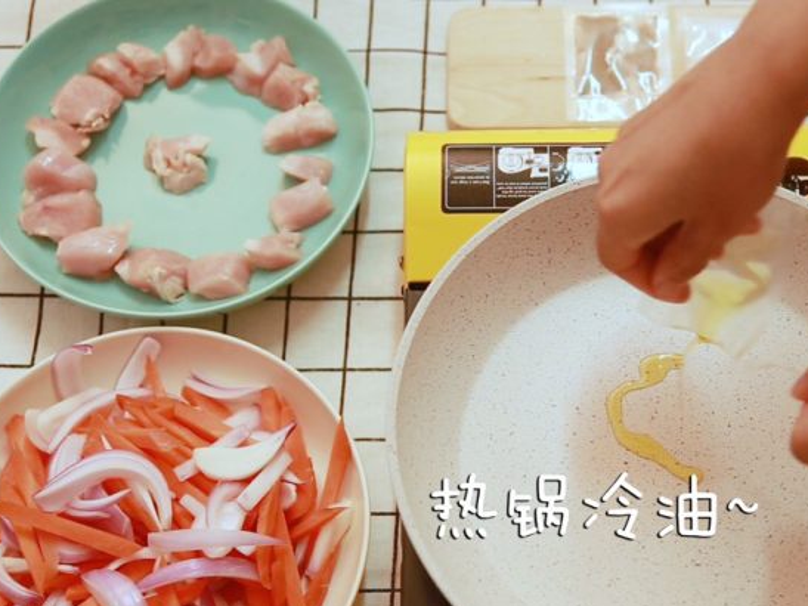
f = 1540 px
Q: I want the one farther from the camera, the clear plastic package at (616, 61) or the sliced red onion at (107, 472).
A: The clear plastic package is more distant.
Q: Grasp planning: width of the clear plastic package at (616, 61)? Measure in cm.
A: Probably around 7 cm.
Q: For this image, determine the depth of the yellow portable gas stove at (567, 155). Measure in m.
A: I'd estimate 0.91 m.
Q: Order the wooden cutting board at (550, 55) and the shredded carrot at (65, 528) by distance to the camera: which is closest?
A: The shredded carrot, I think.
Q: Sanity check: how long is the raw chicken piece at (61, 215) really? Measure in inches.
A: About 2 in.
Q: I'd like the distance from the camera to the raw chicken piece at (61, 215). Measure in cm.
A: Looks like 95 cm.
